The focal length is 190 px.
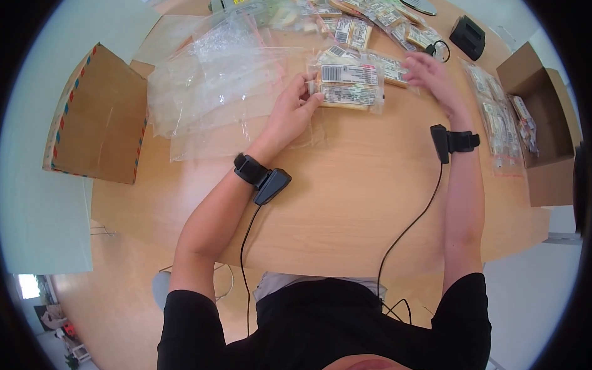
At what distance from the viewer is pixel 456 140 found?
0.801 ft

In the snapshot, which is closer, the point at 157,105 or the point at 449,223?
the point at 449,223

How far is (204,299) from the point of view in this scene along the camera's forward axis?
22.8 centimetres

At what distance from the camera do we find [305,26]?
1.252ft

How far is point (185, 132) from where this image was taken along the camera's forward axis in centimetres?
35.3

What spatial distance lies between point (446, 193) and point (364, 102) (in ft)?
0.78

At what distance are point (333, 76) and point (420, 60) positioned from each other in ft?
0.64

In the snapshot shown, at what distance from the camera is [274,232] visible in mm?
353

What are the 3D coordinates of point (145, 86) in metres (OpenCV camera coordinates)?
(-0.389, -0.260, 0.340)

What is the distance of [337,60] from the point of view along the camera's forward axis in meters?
0.36

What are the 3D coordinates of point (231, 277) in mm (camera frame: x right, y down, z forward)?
(-413, 589, 1085)

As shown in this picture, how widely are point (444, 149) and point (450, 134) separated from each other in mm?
32

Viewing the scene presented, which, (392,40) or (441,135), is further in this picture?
(392,40)

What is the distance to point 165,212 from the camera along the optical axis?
39.7cm

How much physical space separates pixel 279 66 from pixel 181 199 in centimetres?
37.6

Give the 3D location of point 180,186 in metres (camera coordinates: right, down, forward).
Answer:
(-0.264, 0.003, 0.386)

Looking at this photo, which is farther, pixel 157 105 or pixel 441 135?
pixel 157 105

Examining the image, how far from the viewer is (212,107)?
1.206 feet

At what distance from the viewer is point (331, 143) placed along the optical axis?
0.36 metres

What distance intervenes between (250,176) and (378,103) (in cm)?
27.3

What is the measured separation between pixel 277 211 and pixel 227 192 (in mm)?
101
